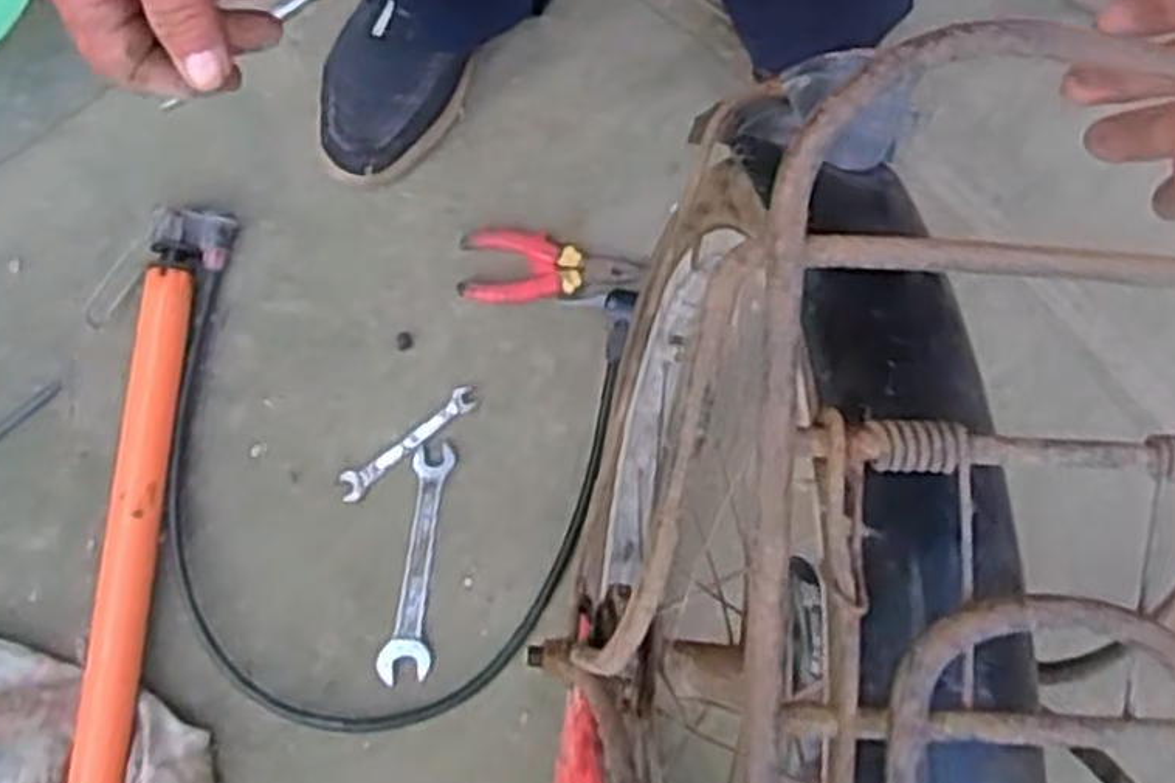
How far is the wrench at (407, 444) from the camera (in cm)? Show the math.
Edge pixels: (342, 497), (474, 389)
Actual size parallel to the image plane ≈ 12.0 cm
Size in the image = sqrt((474 - 342)^2 + (497 - 389)^2) = 171 px
Focal length ≈ 1140 px
Depth = focal length * actual size / size in the image = 1140 * 12.0 / 171 = 80.0 cm
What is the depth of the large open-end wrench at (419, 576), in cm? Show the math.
Edge pixels: (439, 440), (395, 684)
Actual size parallel to the image plane ≈ 16.9 cm
Size in the image = sqrt((439 - 395)^2 + (684 - 440)^2) = 248 px
Depth = focal length * actual size / size in the image = 1140 * 16.9 / 248 = 77.7 cm
